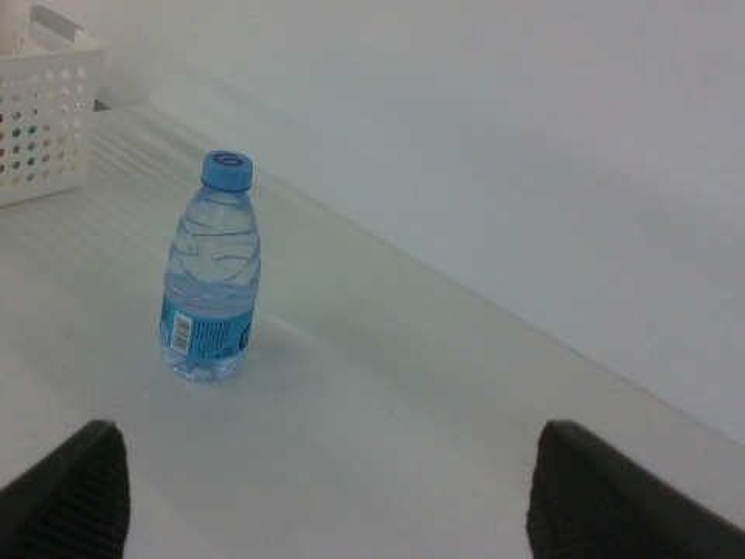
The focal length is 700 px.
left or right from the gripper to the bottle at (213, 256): left
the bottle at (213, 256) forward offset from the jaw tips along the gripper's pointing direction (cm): 31.9
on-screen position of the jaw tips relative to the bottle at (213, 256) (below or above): below
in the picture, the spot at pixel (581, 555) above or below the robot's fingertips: below
